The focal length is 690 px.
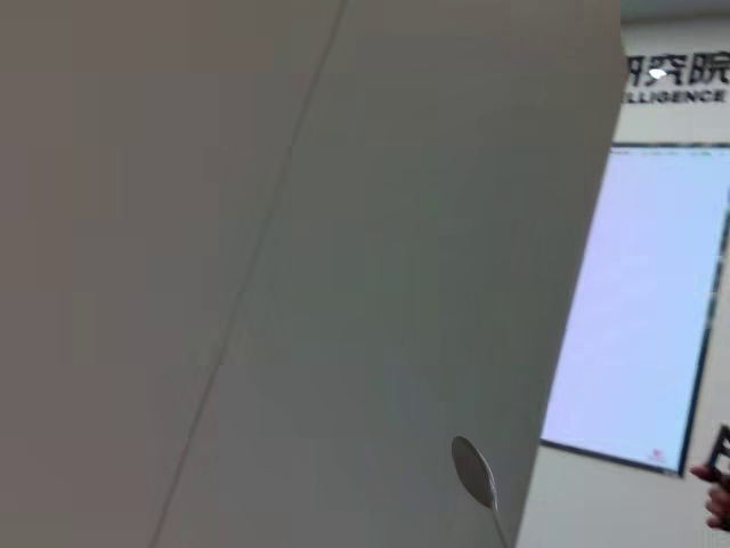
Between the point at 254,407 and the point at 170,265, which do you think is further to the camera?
the point at 254,407

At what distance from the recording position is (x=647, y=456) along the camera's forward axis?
7.602 feet

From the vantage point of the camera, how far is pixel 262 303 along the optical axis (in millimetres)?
495

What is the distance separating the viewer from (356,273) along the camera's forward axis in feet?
1.98

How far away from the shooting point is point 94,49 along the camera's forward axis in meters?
0.35

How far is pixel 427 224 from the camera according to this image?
2.330 ft

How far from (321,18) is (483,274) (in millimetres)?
446

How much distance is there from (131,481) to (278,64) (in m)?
0.28

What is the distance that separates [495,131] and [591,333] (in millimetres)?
1795

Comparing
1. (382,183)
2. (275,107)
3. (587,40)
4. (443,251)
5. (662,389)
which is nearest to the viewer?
(275,107)

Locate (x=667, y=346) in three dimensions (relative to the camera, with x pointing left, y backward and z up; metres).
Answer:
(-1.069, -2.416, -0.240)

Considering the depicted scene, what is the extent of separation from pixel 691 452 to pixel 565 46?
1773 mm

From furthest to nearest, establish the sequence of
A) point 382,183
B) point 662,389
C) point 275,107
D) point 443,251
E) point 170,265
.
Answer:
1. point 662,389
2. point 443,251
3. point 382,183
4. point 275,107
5. point 170,265

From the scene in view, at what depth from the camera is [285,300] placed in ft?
1.70

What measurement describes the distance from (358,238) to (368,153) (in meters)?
0.07

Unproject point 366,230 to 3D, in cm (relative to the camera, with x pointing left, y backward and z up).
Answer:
(-0.8, -60.8, 4.1)

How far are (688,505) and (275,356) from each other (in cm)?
200.5

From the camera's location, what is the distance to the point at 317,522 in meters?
0.60

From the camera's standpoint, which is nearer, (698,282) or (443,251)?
(443,251)

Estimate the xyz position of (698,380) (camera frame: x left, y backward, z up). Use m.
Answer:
(-1.145, -2.356, -0.349)

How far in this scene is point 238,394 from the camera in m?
0.49

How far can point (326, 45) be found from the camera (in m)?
0.52
